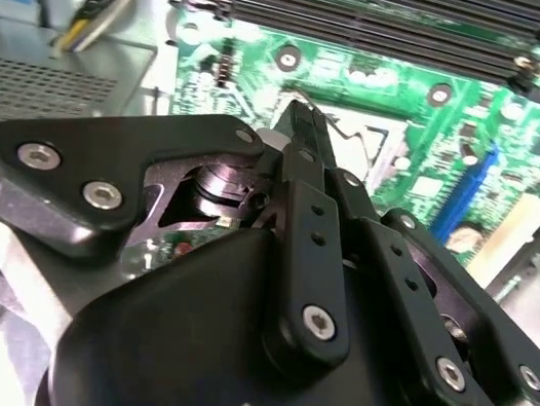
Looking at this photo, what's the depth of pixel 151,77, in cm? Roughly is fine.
20 cm

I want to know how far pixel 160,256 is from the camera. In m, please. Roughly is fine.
0.26 m

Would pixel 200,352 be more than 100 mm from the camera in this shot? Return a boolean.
false

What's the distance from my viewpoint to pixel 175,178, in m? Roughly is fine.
0.10 m

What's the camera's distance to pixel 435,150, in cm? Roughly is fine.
22 cm

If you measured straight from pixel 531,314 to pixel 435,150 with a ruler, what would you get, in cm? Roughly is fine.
16 cm

